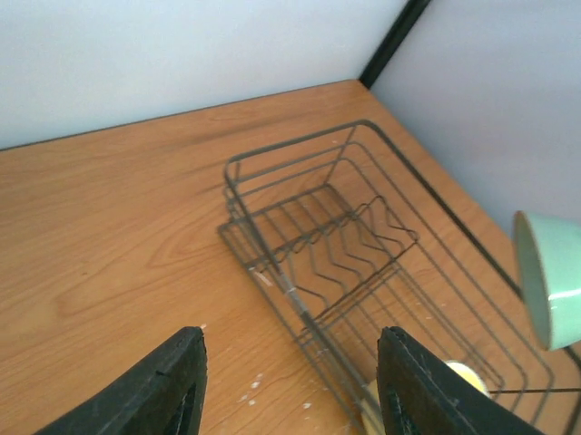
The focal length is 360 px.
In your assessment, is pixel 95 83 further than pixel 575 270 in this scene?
Yes

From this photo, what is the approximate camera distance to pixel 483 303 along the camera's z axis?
1.814 feet

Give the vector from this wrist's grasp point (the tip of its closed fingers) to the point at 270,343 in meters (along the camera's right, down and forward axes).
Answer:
(-0.021, 0.102, 0.294)

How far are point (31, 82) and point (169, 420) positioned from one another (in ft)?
1.35

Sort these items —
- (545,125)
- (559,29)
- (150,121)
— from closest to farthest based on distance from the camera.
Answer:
1. (150,121)
2. (559,29)
3. (545,125)

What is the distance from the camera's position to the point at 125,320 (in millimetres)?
346

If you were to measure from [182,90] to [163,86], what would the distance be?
0.109 ft

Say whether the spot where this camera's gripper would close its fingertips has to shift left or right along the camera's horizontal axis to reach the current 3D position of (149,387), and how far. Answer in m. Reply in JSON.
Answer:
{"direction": "left", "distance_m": 0.026}

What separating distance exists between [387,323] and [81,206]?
1.297 feet

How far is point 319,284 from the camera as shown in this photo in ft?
1.49

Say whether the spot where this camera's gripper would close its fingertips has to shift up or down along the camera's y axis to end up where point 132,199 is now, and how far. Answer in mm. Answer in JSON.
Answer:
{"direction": "up", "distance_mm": 57}

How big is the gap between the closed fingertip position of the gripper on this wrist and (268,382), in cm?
30.3

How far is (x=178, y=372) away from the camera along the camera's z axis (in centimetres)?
7.4

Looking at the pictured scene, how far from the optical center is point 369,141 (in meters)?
0.67

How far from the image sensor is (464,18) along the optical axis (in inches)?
25.39

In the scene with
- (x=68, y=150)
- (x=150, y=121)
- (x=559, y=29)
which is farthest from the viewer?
(x=559, y=29)

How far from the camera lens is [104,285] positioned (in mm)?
355

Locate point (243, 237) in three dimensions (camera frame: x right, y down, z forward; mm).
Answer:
(-55, 24, 449)

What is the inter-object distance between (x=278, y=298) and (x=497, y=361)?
33.5cm

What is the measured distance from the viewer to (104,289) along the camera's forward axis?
35.4 cm

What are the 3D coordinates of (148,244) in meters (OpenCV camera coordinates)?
(-0.156, 0.029, 0.397)

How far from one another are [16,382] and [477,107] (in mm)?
790

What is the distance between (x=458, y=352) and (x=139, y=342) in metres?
0.41

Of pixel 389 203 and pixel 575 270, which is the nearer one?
pixel 575 270

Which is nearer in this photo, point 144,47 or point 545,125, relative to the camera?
point 144,47

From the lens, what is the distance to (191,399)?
8.4cm

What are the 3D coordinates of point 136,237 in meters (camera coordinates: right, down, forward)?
(-0.168, 0.022, 0.395)
